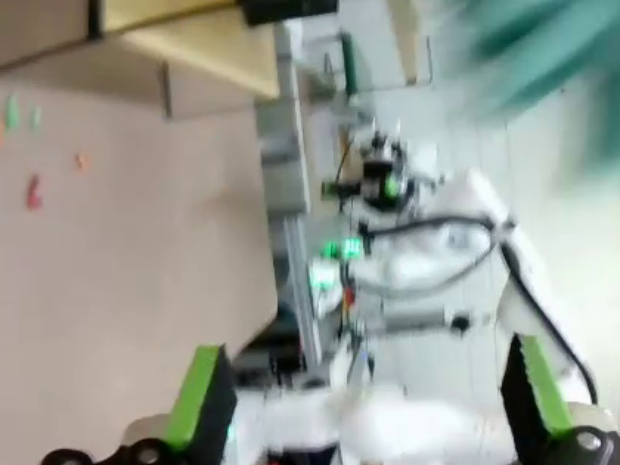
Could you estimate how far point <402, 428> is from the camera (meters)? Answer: 0.841 m
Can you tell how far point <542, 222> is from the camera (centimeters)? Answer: 277.7 cm
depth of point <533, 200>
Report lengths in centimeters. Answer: 278.1 cm
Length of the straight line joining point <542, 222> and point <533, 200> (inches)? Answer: 5.3 in
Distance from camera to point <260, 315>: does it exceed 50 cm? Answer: yes
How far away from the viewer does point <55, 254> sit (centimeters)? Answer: 45.5 cm
